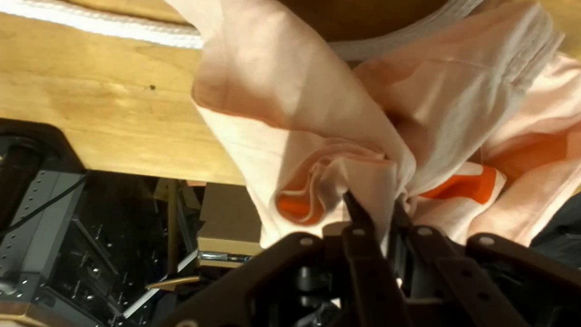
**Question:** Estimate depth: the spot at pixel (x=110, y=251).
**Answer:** 138.1 centimeters

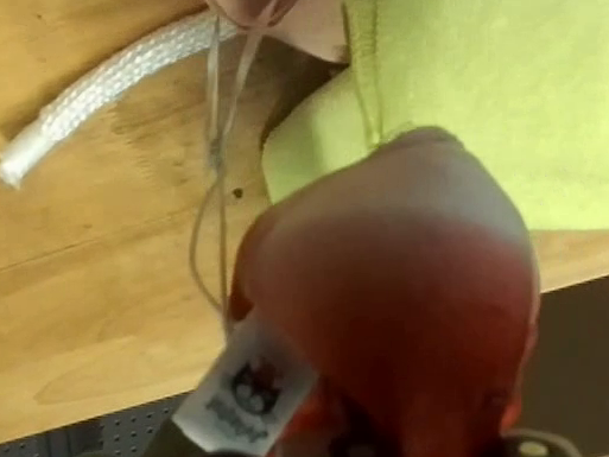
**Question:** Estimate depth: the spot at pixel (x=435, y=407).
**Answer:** 13.8 centimeters

